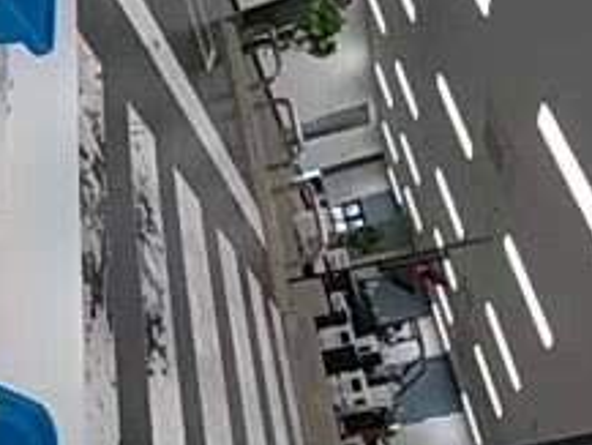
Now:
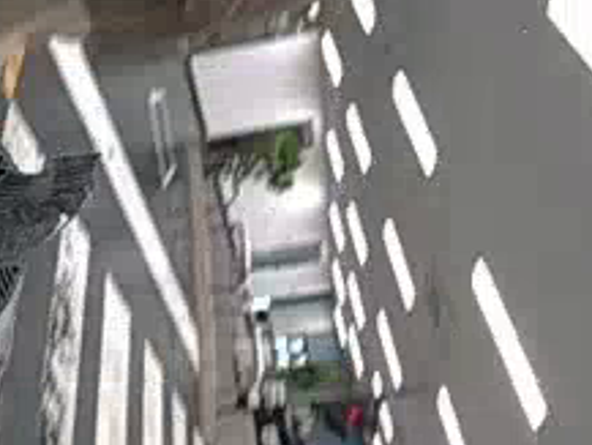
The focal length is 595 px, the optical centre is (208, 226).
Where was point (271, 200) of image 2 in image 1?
[314, 68]
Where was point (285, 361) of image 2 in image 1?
[343, 228]
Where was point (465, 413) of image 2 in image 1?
[532, 254]
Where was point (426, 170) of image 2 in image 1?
[483, 10]
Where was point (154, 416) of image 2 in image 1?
[234, 291]
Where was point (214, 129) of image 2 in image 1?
[245, 1]
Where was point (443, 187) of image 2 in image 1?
[498, 26]
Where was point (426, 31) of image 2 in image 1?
out of view
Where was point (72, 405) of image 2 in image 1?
[167, 290]
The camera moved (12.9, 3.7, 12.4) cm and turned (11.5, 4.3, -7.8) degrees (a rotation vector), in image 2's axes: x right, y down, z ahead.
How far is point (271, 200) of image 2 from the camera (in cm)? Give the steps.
In image 1: (314, 68)
Lens distortion: small
Corrected for the turn = (314, 68) rotated by (-11.5, -4.3, 7.8) degrees = (278, 204)
Parallax in x = 278 − 271 = 7 px, too small to triangulate
Depth by eye ≈ 1039.8 cm
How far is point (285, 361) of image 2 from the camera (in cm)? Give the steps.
In image 1: (343, 228)
Lens distortion: small
Corrected for the turn = (343, 228) rotated by (-11.5, -4.3, 7.8) degrees = (290, 364)
Parallax in x = 290 − 285 = 5 px, too small to triangulate
Depth by eye ≈ 1175.0 cm
